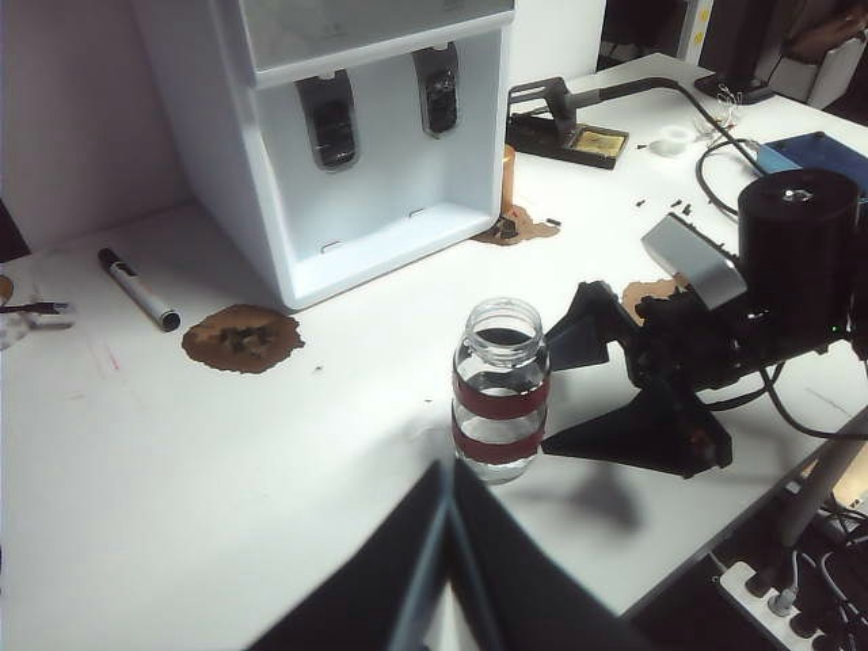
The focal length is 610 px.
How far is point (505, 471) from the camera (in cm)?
42.4
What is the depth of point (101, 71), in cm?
59.8
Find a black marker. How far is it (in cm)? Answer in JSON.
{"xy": [118, 270], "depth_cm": 61.2}
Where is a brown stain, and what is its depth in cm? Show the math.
Location: (246, 338)
Endpoints: (182, 339), (300, 339)
Span in the image = 300 - 182 = 118 px
Physical span ~ 10.6 cm
Distance = focal length * physical span / span in the image = 610 * 10.6 / 118 = 54.8 cm
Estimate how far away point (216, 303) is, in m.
0.589
